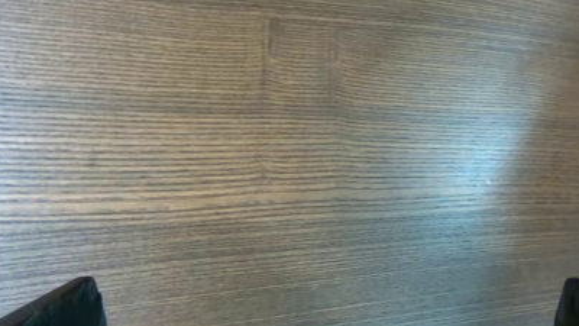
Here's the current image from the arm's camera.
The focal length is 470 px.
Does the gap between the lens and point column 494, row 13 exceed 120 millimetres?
yep
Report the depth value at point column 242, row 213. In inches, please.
about 9.1 inches
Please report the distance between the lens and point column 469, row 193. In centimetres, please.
about 27.3 centimetres
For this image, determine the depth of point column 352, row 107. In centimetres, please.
about 25.0 centimetres
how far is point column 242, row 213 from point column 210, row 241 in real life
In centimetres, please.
about 1.9 centimetres
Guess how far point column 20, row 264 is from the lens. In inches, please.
about 8.1 inches
